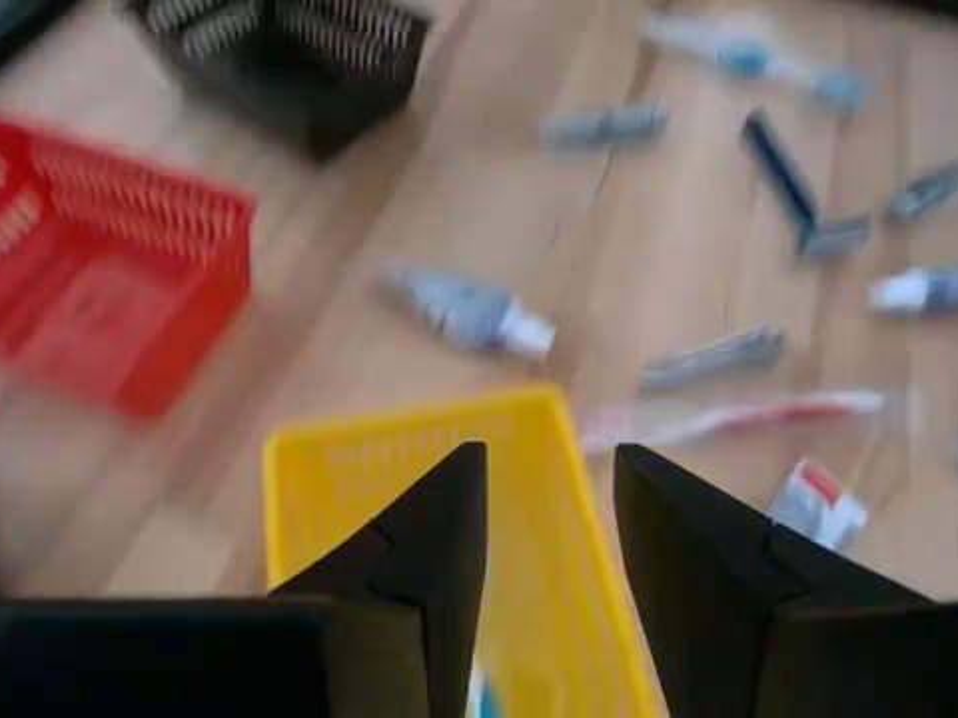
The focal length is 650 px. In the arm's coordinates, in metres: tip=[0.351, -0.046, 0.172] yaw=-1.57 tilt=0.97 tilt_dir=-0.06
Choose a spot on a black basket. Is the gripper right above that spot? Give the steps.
Black basket: at (306, 62)
Going straight down, the gripper lands at: (486, 672)
Error right in the image ≈ -0.127 m
Error up in the image ≈ 0.366 m
Image right, in the arm's axes = (cos(yaw), sin(yaw)) = (cos(-1.57), sin(-1.57)) = (0.001, -1.000)
Image up, in the arm's axes = (-sin(yaw), cos(yaw)) = (1.000, 0.001)
Move = error right * image right + error up * image up = -0.127 * (0.001, -1.000) + 0.366 * (1.000, 0.001) = (0.366, 0.127) m
Target = tip + move = (0.351, -0.046) + (0.366, 0.127) = (0.717, 0.081) m
Distance to move = sqrt(0.366^2 + 0.127^2) = 0.387 m
Lined up (within 0.02 m)? 0.387 >= 0.02, so no
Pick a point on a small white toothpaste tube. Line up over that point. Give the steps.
Small white toothpaste tube: at (476, 312)
Going straight down, the gripper lands at: (486, 672)
Error right in the image ≈ -0.009 m
Error up in the image ≈ 0.157 m
Image right, in the arm's axes = (cos(yaw), sin(yaw)) = (cos(-1.57), sin(-1.57)) = (0.001, -1.000)
Image up, in the arm's axes = (-sin(yaw), cos(yaw)) = (1.000, 0.001)
Move = error right * image right + error up * image up = -0.009 * (0.001, -1.000) + 0.157 * (1.000, 0.001) = (0.157, 0.009) m
Target = tip + move = (0.351, -0.046) + (0.157, 0.009) = (0.508, -0.037) m
Distance to move = sqrt(0.157^2 + 0.009^2) = 0.157 m
Lined up before moving (within 0.02 m)? 0.157 >= 0.02, so no
